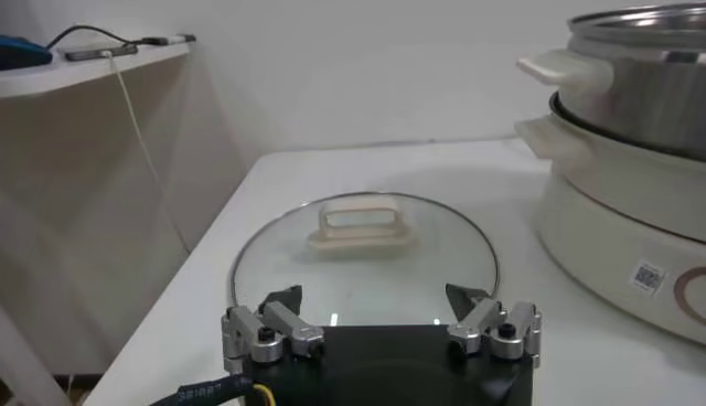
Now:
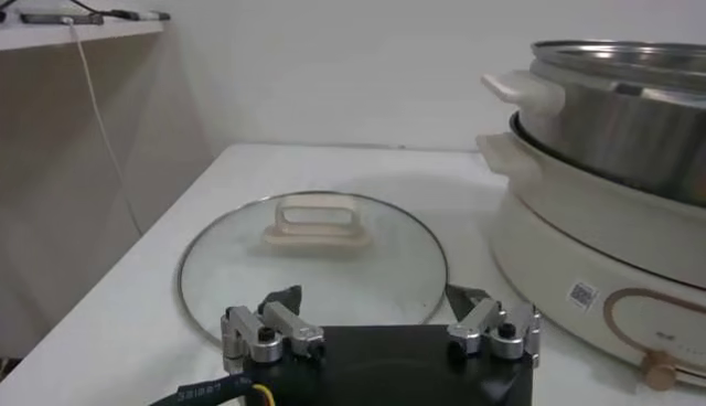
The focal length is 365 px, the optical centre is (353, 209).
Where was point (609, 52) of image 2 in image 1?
[654, 18]
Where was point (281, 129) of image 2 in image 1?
[311, 135]
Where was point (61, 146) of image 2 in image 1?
[106, 172]
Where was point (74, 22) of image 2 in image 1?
[112, 54]
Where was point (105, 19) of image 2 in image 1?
[139, 47]
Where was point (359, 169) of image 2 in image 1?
[392, 167]
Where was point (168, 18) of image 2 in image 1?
[193, 39]
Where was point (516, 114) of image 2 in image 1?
[556, 95]
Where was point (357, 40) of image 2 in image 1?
[379, 38]
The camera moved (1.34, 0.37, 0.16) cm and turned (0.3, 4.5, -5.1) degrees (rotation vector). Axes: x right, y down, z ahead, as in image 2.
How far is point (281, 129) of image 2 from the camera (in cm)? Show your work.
Match in image 1: (311, 135)
Lens distortion: small
Corrected for the turn = (311, 135) rotated by (-0.3, -4.5, 5.1) degrees = (289, 131)
Shift in x = 289 - 281 = 8 px, too small to triangulate
Depth: about 69.1 cm
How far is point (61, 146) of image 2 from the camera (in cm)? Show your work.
Match in image 1: (106, 172)
Lens distortion: small
Corrected for the turn = (106, 172) rotated by (-0.3, -4.5, 5.1) degrees = (67, 147)
Shift in x = 67 - 61 = 6 px, too small to triangulate
Depth: about 72.4 cm
